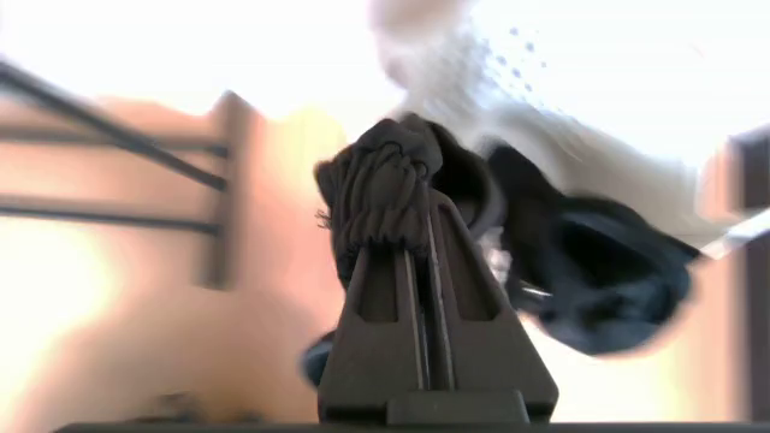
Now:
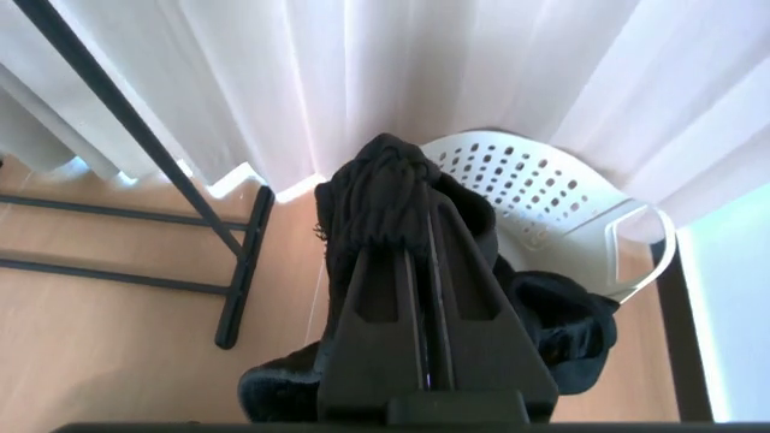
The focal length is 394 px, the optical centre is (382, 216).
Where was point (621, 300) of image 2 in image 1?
[707, 244]
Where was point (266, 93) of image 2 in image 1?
out of view
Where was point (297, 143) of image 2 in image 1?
[263, 32]
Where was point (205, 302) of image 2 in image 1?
[188, 236]
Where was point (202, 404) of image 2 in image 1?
[202, 344]
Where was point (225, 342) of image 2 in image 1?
[215, 280]
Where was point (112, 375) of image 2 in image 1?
[105, 318]
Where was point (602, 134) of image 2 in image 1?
out of view
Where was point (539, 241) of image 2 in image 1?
[585, 145]
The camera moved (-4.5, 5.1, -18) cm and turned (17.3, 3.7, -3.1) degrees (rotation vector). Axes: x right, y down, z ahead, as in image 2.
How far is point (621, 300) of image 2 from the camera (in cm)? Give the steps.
In image 1: (707, 244)
Lens distortion: small
Corrected for the turn = (707, 244) rotated by (-17.3, -3.7, 3.1) degrees = (683, 383)
Disparity in y = 383 − 300 = 83 px
Pixels from centre = 383 − 216 = 167 px
Depth = (focal length × move down − pixels from centre × move ahead) ÷ disparity = (394 × 5.1 − 167 × (-18)) ÷ 83 = (2009.4 − (-3006)) ÷ 83 = 5015.4 ÷ 83 = 60.4 cm
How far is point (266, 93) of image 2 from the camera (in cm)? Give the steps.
In image 1: out of view, so can't triangulate
Depth ≈ 73.7 cm
